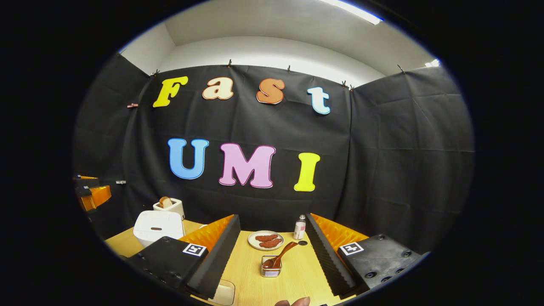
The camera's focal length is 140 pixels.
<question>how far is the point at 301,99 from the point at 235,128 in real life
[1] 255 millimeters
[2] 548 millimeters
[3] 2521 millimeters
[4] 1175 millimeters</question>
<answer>[2] 548 millimeters</answer>
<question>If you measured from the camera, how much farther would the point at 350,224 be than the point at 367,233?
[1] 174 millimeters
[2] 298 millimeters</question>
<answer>[1] 174 millimeters</answer>
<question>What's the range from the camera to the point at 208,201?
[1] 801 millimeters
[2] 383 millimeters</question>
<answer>[1] 801 millimeters</answer>
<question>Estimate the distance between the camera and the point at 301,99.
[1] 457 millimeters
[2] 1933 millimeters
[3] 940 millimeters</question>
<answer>[3] 940 millimeters</answer>
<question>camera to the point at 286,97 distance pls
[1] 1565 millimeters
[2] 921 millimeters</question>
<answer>[2] 921 millimeters</answer>
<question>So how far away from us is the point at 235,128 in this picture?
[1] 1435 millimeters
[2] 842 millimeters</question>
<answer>[2] 842 millimeters</answer>
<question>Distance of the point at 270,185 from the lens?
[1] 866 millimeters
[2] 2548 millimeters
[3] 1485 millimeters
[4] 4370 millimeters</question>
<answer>[1] 866 millimeters</answer>
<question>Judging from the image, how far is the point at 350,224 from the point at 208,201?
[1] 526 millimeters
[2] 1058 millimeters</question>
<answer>[2] 1058 millimeters</answer>
